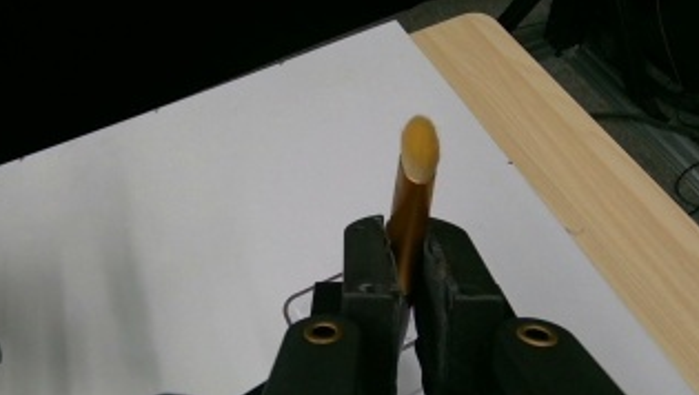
How far from the camera would you say point 618,49 is in millimeters?
1302 mm
Using depth, how far is point 74,349 from the wooden strip at 615,209 in millimeters?
411 mm
Work out how far the wooden strip at 615,209 is from the camera's viewpoint. Give it in millimeters.
372 mm
Camera distance of point 449,23 in millimeters?
508 mm
How far apart are point 302,67 and point 515,236 in real space, point to point in millimeters?
250 mm
how far between point 229,132 and point 449,23
Give it in millimeters.
256 mm
In this picture, how far from the camera is point 302,67 in millimeters?
459 mm
Point 515,236 is how far from the camera in millimeters?
342 mm
